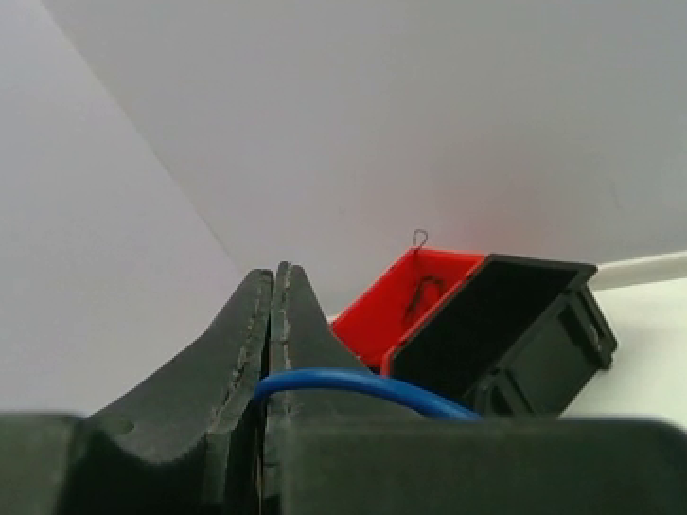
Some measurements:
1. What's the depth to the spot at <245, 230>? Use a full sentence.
The spot at <245, 230> appears at a camera distance of 97.3 cm.
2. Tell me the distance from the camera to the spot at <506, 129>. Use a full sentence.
Looking through the camera, the spot at <506, 129> is about 69.5 cm away.
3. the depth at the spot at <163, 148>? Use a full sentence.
The distance between the lens and the spot at <163, 148> is 95.0 cm.
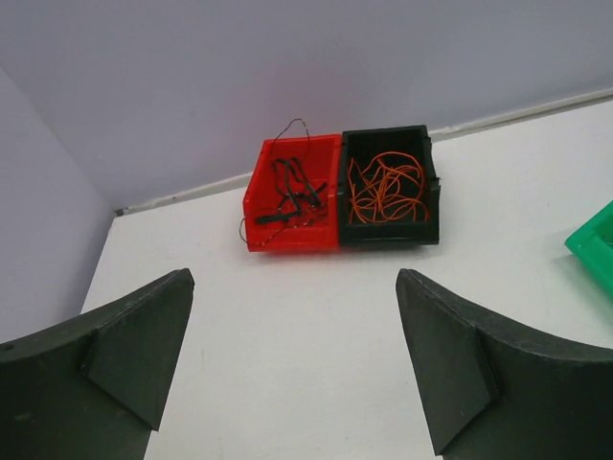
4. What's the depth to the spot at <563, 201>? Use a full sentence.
The spot at <563, 201> appears at a camera distance of 48.0 cm.
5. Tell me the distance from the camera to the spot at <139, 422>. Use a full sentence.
Looking through the camera, the spot at <139, 422> is about 10.4 cm away.
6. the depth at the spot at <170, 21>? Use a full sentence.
The distance between the lens and the spot at <170, 21> is 49.2 cm.
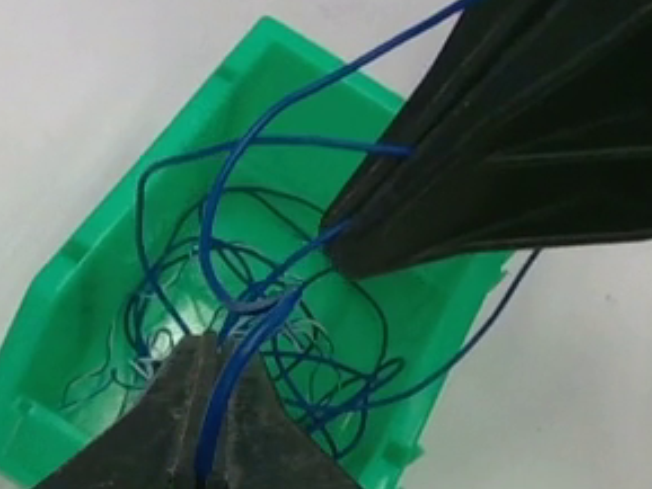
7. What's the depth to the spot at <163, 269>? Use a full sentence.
The spot at <163, 269> appears at a camera distance of 34.1 cm.
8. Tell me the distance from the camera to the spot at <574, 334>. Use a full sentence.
Looking through the camera, the spot at <574, 334> is about 39.1 cm away.
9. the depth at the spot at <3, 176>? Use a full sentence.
The distance between the lens and the spot at <3, 176> is 35.3 cm.
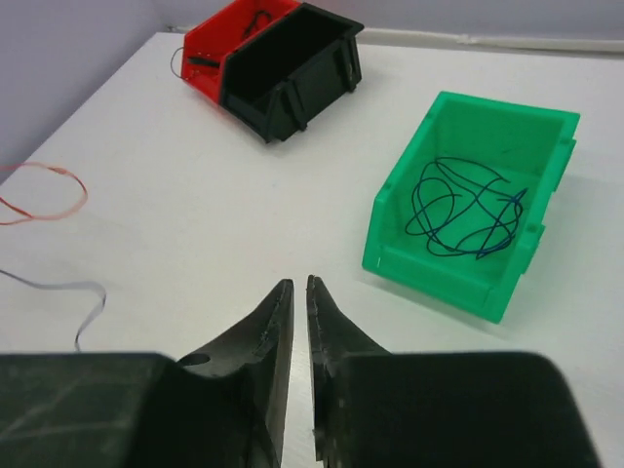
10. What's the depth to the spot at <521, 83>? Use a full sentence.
The spot at <521, 83> appears at a camera distance of 45.2 cm.
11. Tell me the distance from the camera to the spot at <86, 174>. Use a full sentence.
Looking through the camera, the spot at <86, 174> is about 57.5 cm away.
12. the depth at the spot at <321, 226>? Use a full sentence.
The distance between the lens and the spot at <321, 226> is 41.4 cm.
